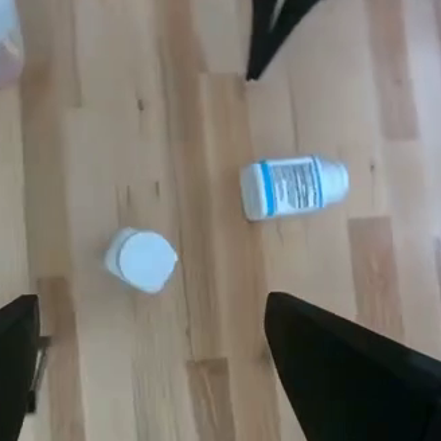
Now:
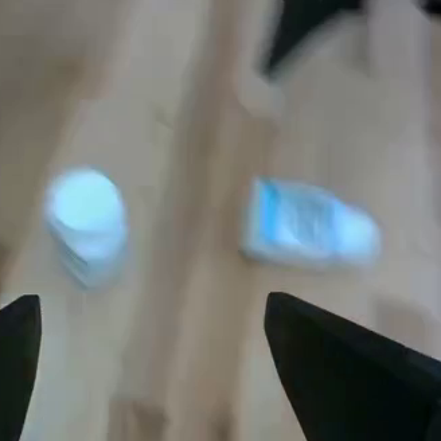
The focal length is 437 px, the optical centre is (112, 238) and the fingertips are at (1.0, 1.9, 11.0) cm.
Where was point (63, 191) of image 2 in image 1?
[124, 250]
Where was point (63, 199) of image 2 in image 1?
[125, 256]
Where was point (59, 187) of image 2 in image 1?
[119, 249]
